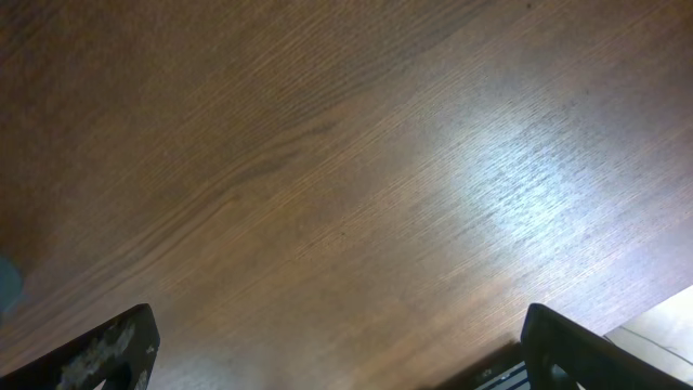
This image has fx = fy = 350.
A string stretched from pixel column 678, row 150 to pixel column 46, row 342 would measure 60.5 cm.
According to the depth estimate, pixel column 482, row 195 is 31.2 cm from the camera.
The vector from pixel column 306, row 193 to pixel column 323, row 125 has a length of 5.9 cm.
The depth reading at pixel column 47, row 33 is 23.3 cm.
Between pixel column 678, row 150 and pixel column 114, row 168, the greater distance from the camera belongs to pixel column 678, row 150.
